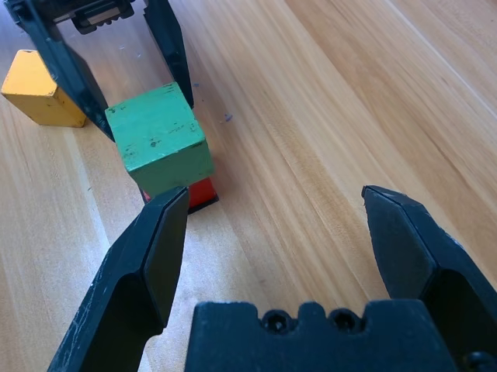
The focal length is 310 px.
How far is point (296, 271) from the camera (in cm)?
19.9
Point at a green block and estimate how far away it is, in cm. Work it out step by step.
Position in the image: (159, 136)
Edge pixels: (121, 157), (199, 126)
Apparent span = √((199 − 121)² + (157 − 126)²) = 84 px
Real span ≈ 3.9 cm
Distance from the camera = focal length × real span ÷ apparent span = 310 × 3.9 ÷ 84 = 14.4 cm
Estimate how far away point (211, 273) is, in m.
0.199
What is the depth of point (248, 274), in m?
0.199
